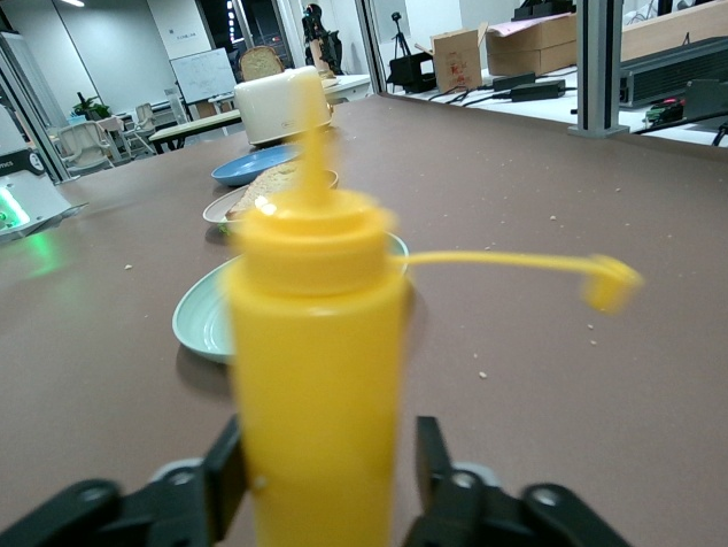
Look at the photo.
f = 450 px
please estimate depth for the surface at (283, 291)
Roughly 10.3 centimetres from the viewpoint.

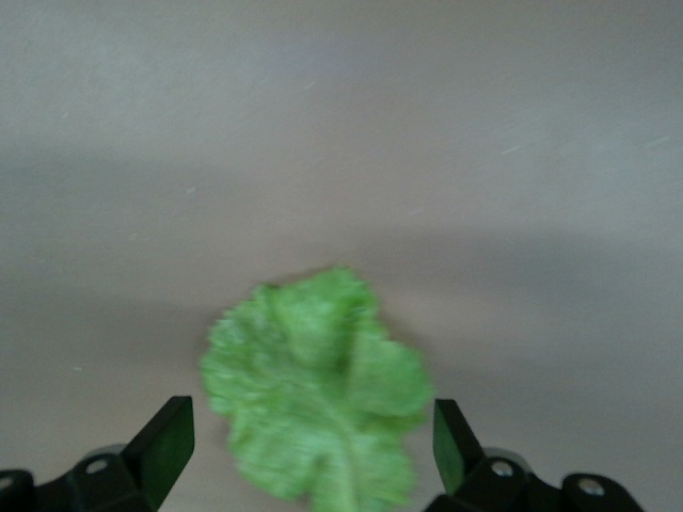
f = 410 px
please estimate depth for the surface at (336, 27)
Roughly 19.2 centimetres from the viewpoint.

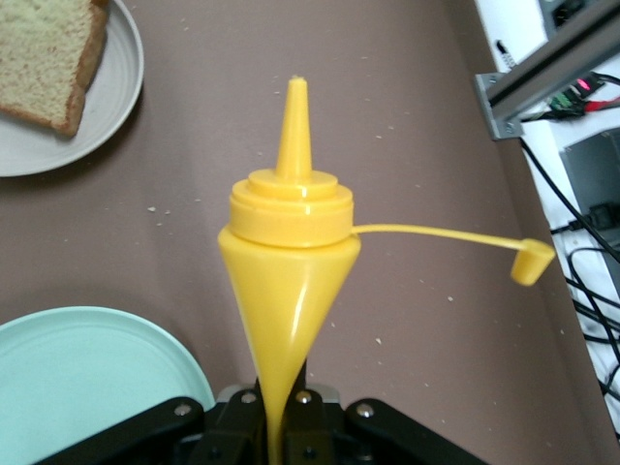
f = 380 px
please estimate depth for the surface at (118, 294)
Roughly 29.7 centimetres from the viewpoint.

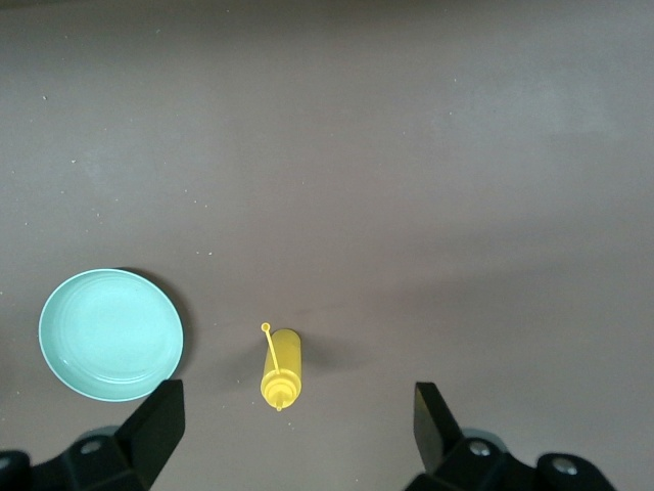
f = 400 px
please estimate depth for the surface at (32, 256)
Roughly 55.7 centimetres from the viewpoint.

